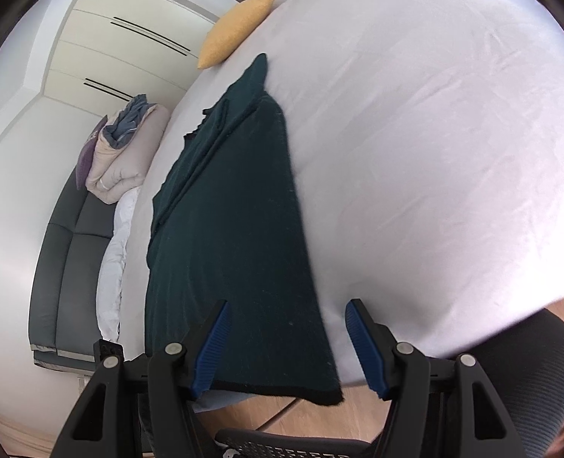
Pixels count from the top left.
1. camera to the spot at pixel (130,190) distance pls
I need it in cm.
128.1 centimetres
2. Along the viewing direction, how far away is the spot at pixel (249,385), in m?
0.157 metres
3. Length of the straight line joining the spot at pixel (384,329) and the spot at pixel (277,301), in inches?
3.6 inches
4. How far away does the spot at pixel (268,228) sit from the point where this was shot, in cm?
19.3 centimetres
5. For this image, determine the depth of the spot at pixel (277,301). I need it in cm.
16.3 centimetres
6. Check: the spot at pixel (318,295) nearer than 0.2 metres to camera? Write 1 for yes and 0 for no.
1
